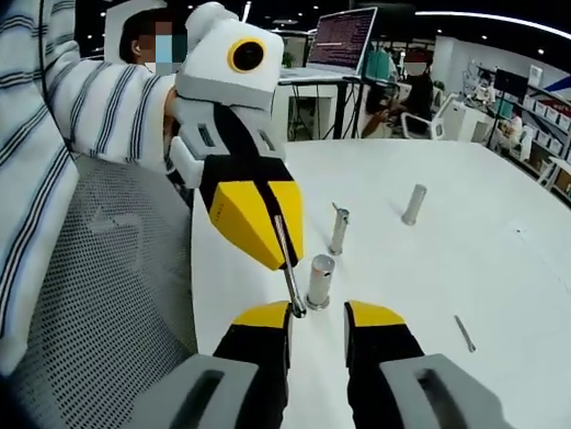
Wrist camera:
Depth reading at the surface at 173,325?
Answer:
Somewhere near 8.3 in.
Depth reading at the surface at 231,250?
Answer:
Somewhere near 11.3 in.
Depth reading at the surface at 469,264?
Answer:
Somewhere near 10.0 in.
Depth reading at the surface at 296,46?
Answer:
Somewhere near 163.9 in.
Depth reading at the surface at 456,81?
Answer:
Somewhere near 148.5 in.
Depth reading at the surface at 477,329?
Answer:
Somewhere near 6.9 in.
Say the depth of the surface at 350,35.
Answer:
Close to 21.6 in.
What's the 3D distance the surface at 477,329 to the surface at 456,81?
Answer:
Approximately 245.4 in.
